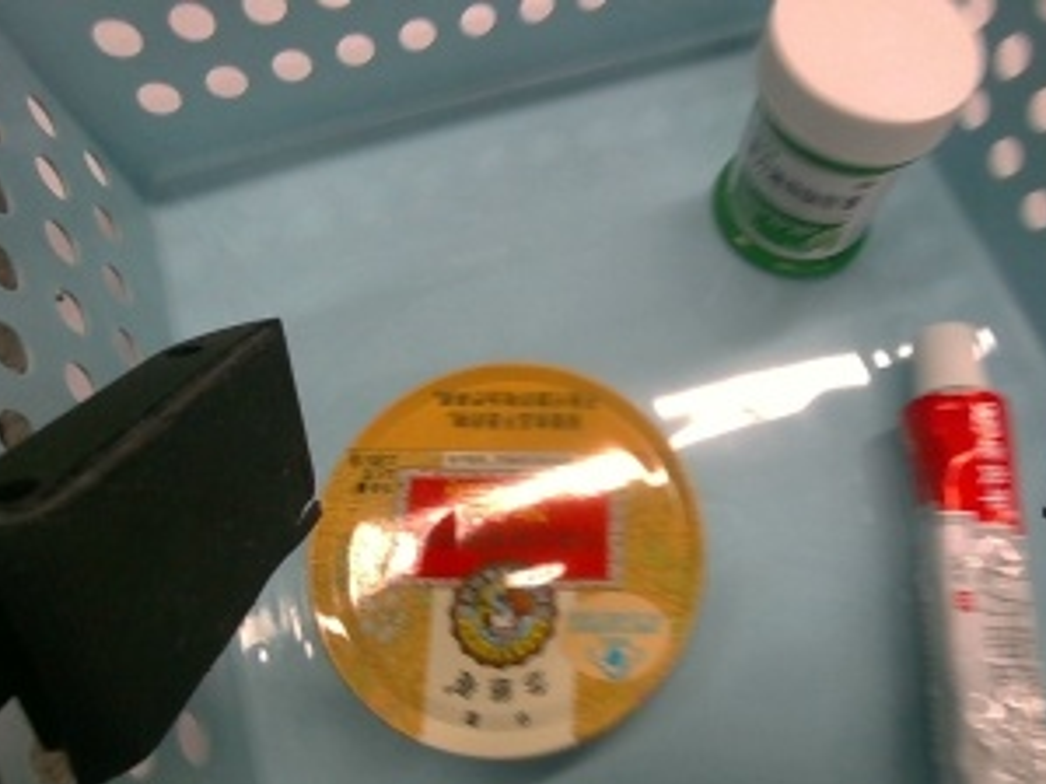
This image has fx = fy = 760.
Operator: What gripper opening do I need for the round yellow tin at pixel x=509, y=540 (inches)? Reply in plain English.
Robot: The round yellow tin at pixel x=509, y=540 is approximately 2.6 in in width.
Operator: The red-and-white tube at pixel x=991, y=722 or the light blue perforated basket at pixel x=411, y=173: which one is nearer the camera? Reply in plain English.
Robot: Of the red-and-white tube at pixel x=991, y=722 and the light blue perforated basket at pixel x=411, y=173, the shallower in depth is the red-and-white tube.
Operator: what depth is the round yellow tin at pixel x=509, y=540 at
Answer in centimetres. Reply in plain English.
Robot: The distance from the camera to the round yellow tin at pixel x=509, y=540 is 13.2 cm.
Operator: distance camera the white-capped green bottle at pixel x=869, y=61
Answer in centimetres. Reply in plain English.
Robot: Along the camera's viewing axis, the white-capped green bottle at pixel x=869, y=61 is 13.6 cm out.
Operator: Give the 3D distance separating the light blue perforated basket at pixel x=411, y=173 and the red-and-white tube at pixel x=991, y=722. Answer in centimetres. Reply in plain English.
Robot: The estimated distance from the red-and-white tube at pixel x=991, y=722 to the light blue perforated basket at pixel x=411, y=173 is 17.1 cm.
